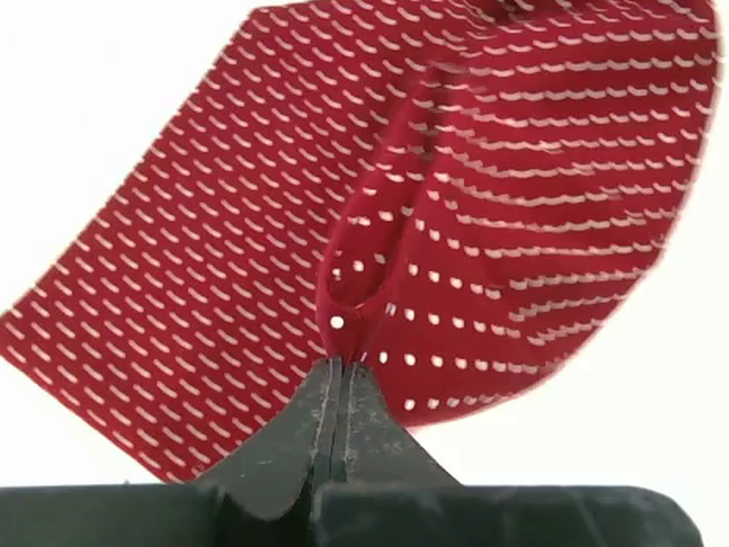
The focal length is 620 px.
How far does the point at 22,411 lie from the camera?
329 millimetres

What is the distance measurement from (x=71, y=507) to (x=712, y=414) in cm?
37.1

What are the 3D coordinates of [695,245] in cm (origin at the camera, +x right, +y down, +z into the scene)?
(18.7, -1.6, 34.5)

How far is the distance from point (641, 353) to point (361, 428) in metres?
0.29

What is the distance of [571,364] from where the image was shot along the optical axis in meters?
0.34

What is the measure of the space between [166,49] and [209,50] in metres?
0.03

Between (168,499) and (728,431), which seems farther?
(728,431)

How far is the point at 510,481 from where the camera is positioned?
325mm

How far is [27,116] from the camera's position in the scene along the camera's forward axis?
35.2 cm

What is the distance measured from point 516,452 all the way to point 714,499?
0.369ft

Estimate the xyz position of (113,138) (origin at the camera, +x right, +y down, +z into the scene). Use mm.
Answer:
(-142, -76, 350)

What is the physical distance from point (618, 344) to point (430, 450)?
0.395 feet

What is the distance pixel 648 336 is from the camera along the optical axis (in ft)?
1.11

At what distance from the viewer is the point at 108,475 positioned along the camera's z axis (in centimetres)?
32.5

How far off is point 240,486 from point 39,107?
1.143ft

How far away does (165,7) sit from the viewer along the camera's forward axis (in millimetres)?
362

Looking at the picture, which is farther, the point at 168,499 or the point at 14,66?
the point at 14,66

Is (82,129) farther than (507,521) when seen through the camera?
Yes

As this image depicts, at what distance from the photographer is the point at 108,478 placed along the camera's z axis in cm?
32.5

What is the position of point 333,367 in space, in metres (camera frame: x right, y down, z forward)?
(-0.007, 0.021, 0.134)

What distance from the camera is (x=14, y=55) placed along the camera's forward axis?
35.7 centimetres
